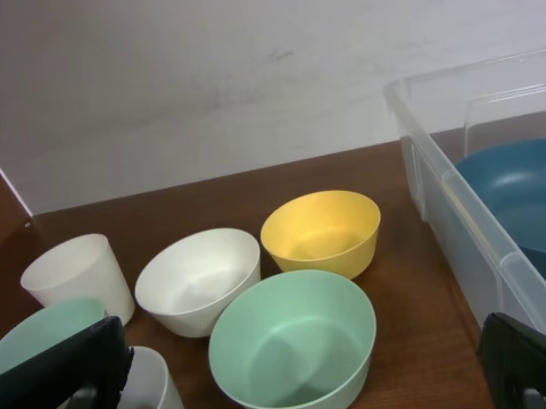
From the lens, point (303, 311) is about 31.4 cm away.
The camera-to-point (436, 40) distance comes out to 52.1 cm.
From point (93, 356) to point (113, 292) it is 30.2 cm.
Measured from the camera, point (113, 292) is 36.2 cm away.
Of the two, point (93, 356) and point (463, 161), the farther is point (463, 161).
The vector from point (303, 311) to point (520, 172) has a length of 29.2 cm.
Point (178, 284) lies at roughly 38.8 cm from the camera.
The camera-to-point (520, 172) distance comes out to 38.9 cm.
